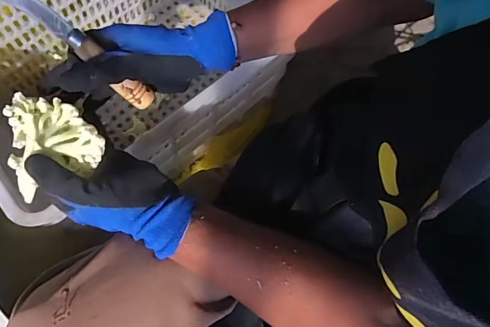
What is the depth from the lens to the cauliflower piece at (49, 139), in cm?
34.5
